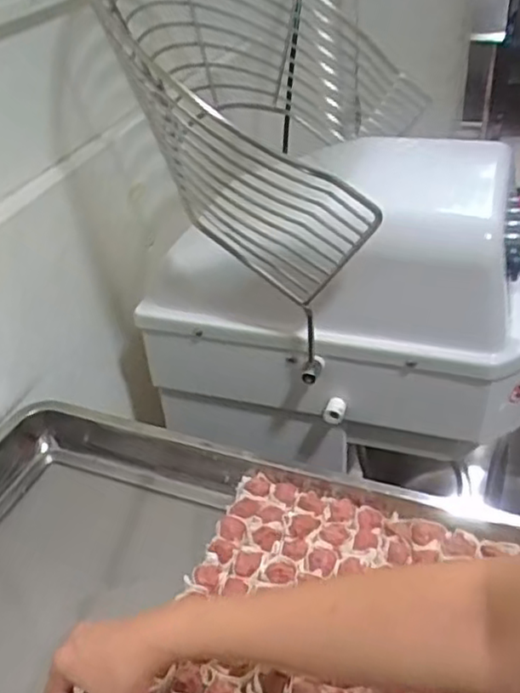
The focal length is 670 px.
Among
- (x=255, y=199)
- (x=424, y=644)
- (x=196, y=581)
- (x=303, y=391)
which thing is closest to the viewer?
(x=424, y=644)

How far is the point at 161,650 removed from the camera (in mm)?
428

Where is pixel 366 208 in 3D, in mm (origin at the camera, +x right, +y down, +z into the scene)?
(104, -135, 660)

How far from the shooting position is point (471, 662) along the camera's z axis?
0.352 m

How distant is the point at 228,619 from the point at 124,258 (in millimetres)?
661

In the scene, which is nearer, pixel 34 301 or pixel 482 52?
pixel 34 301

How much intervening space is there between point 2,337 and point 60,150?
0.270 meters

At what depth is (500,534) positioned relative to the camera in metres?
0.601

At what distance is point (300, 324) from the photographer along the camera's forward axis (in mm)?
799

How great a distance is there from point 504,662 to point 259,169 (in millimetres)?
467

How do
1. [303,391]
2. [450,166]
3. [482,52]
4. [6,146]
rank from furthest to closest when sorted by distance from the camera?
[482,52] > [450,166] > [303,391] > [6,146]

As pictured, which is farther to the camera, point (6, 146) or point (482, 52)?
point (482, 52)

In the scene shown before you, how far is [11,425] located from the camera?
29.41 inches

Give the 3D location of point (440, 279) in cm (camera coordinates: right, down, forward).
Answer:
(20.3, -7.6, 76.2)

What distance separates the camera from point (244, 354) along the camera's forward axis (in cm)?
84.7

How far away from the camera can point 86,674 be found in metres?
0.448

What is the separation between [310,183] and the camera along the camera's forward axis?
2.123 feet

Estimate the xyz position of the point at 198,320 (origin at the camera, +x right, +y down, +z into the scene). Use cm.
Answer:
(-7.7, -3.3, 83.9)

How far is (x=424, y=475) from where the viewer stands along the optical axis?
1.261 meters

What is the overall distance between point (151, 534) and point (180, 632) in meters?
0.273

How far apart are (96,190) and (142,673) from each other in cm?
65.5

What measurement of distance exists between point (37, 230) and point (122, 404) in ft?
0.906

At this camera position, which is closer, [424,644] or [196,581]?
[424,644]
